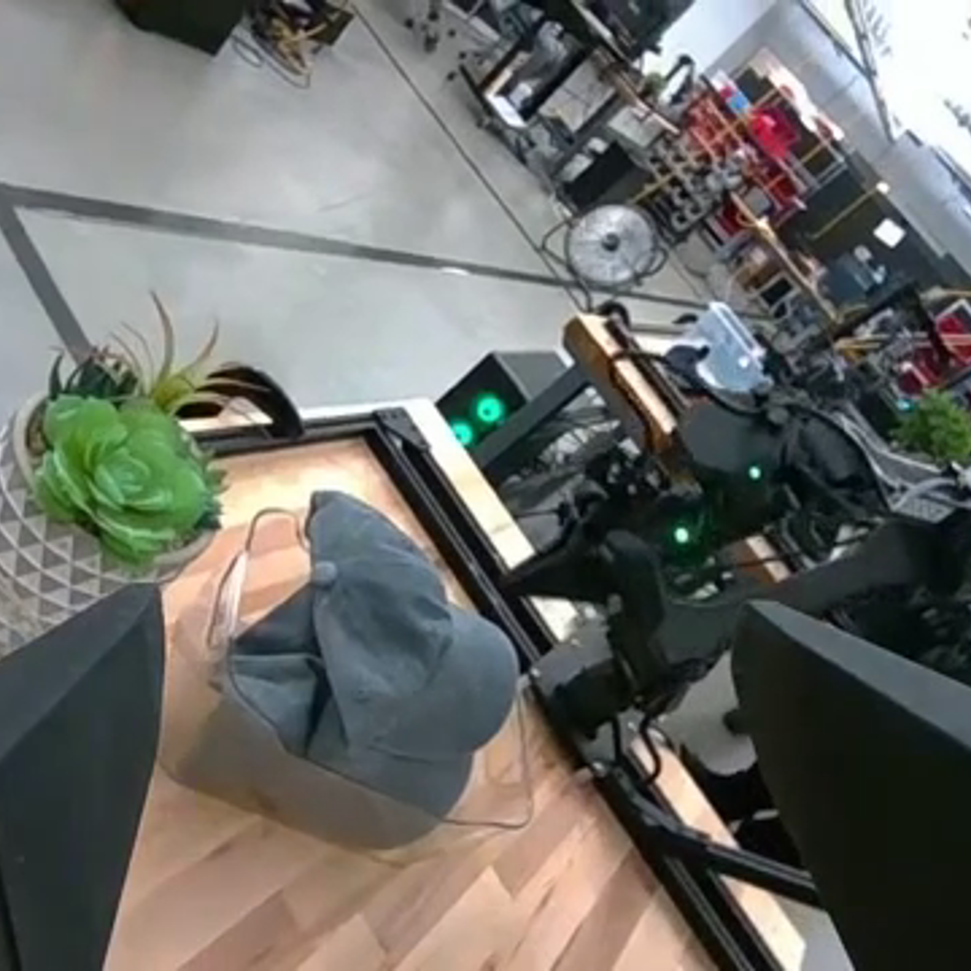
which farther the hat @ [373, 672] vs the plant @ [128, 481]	the hat
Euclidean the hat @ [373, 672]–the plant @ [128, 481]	8 in
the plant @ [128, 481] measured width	4 in
